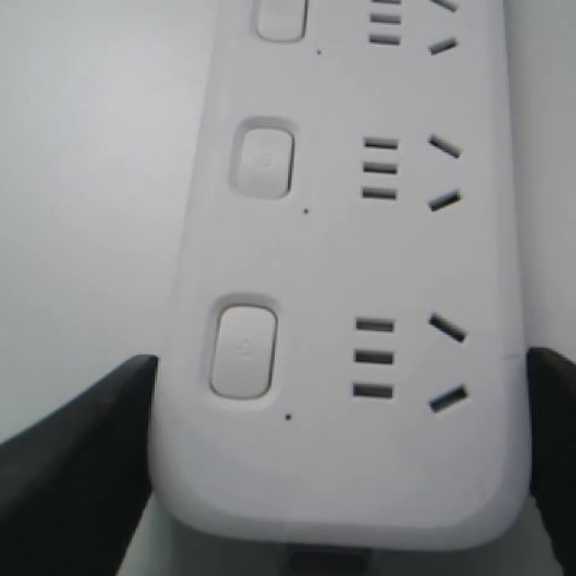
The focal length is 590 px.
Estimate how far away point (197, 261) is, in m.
0.113
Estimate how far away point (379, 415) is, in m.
0.103
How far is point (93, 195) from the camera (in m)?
0.161
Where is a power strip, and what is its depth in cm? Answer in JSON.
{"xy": [341, 393], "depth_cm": 10.5}
